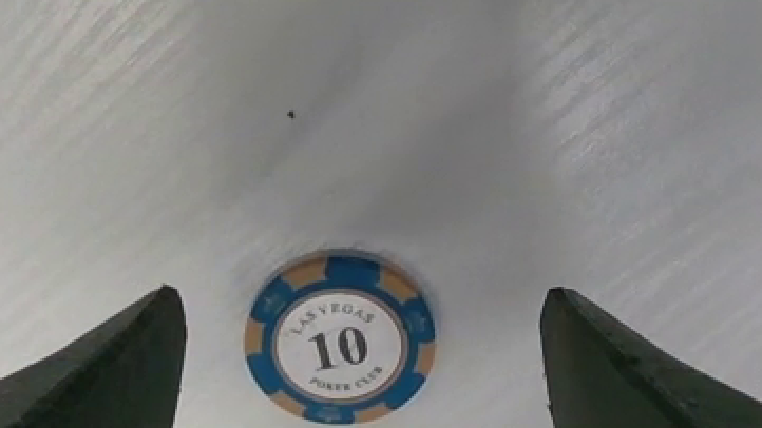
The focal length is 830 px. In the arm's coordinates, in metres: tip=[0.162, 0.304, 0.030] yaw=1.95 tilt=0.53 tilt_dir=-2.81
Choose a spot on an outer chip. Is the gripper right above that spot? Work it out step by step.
Outer chip: at (338, 336)
Where the gripper would land: (361, 262)
Error right in the picture ≈ -0.005 m
Error up in the picture ≈ -0.017 m
Picture right, in the arm's axes = (cos(yaw), sin(yaw)) = (cos(1.95), sin(1.95)) = (-0.370, 0.929)
Picture up, in the arm's axes = (-sin(yaw), cos(yaw)) = (-0.929, -0.370)
Move = error right * picture right + error up * picture up = -0.005 * (-0.370, 0.929) + (-0.017) * (-0.929, -0.370) = (0.018, 0.002) m
Target = tip + move = (0.162, 0.304) + (0.018, 0.002) = (0.180, 0.306) m
Length of the move = sqrt(0.018^2 + 0.002^2) = 0.018 m
Lined up (within 0.02 m)? 0.018 < 0.02, so yes
